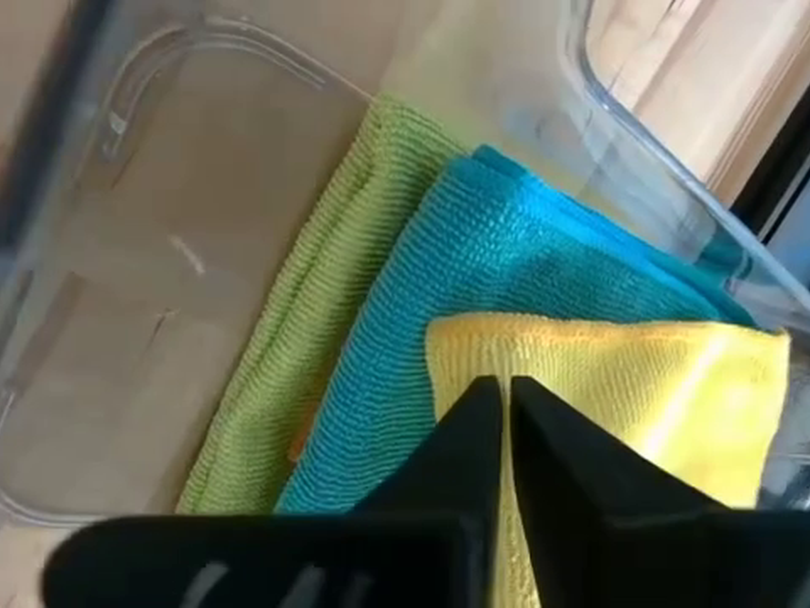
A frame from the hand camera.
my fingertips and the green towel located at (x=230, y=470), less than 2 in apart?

nope

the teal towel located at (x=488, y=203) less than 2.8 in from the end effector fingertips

yep

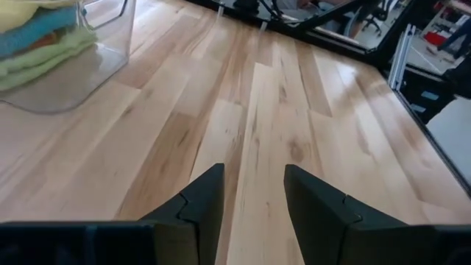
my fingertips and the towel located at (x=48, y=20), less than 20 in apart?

yep

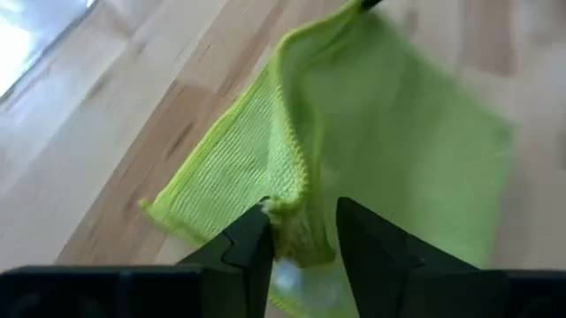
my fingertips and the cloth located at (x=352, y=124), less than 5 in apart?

yep

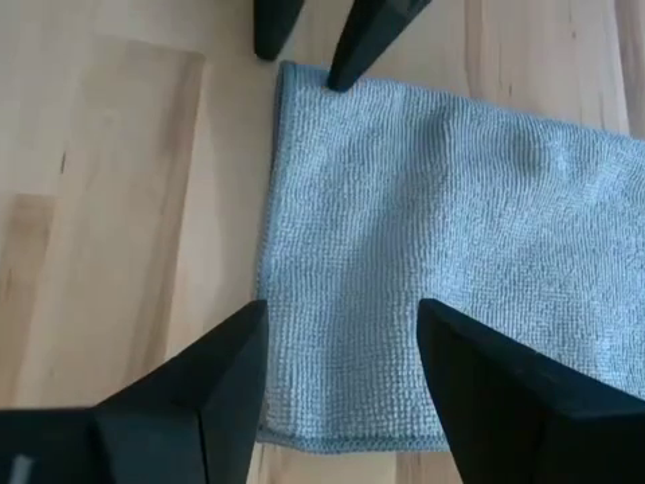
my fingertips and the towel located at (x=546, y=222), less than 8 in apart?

yep

